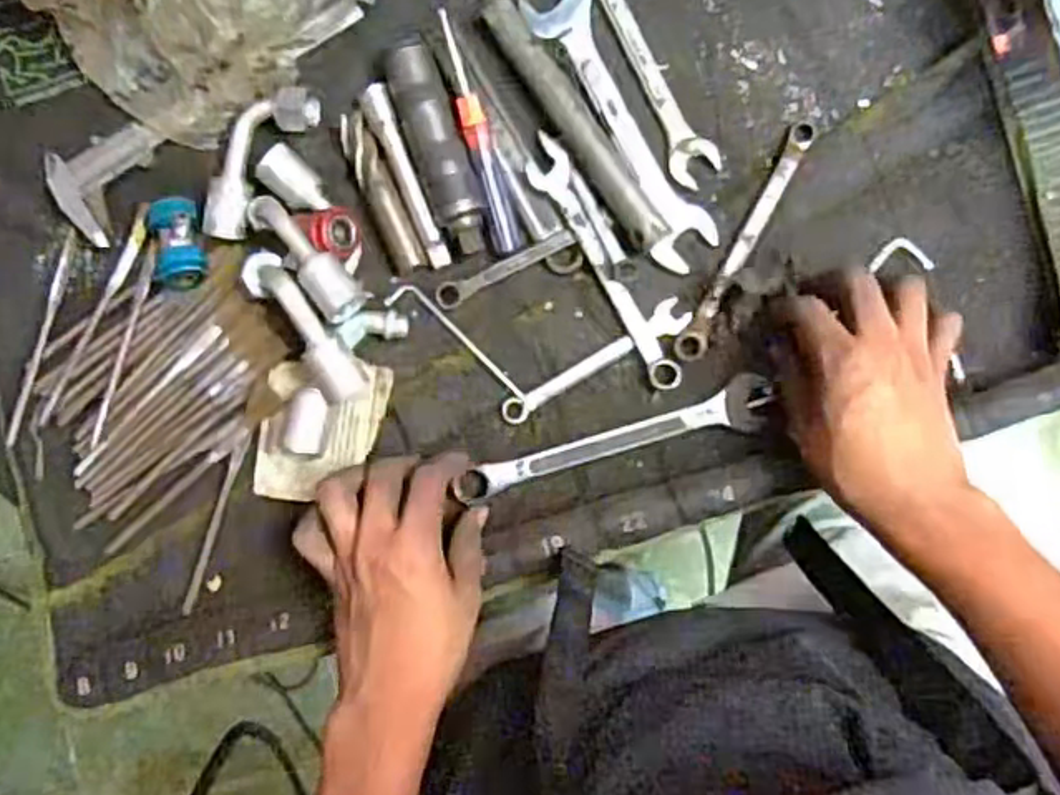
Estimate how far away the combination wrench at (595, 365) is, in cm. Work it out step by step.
Opposite edges: (508, 424), (686, 311)
True size parallel to the image plane ~ 12.9 cm
Apparent size = sqrt((686 - 508)**2 + (424 - 311)**2) = 211 px
Focal length ~ 950 px
Distance from the camera = focal length * true size / apparent size = 950 * 12.9 / 211 = 58.1 cm
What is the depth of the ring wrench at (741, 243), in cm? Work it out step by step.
Opposite edges: (809, 123), (682, 359)
True size parallel to the image plane ~ 16.3 cm
Apparent size = sqrt((809 - 682)**2 + (359 - 123)**2) = 268 px
Distance from the camera = focal length * true size / apparent size = 950 * 16.3 / 268 = 57.8 cm
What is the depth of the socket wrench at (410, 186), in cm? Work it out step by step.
Opposite edges: (368, 85), (439, 268)
True size parallel to the image plane ~ 12.1 cm
Apparent size = sqrt((439 - 368)**2 + (268 - 85)**2) = 196 px
Distance from the camera = focal length * true size / apparent size = 950 * 12.1 / 196 = 58.6 cm
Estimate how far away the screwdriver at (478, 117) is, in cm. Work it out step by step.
Opposite edges: (442, 8), (512, 256)
True size parallel to the image plane ~ 15.8 cm
Apparent size = sqrt((512 - 442)**2 + (256 - 8)**2) = 258 px
Distance from the camera = focal length * true size / apparent size = 950 * 15.8 / 258 = 58.2 cm
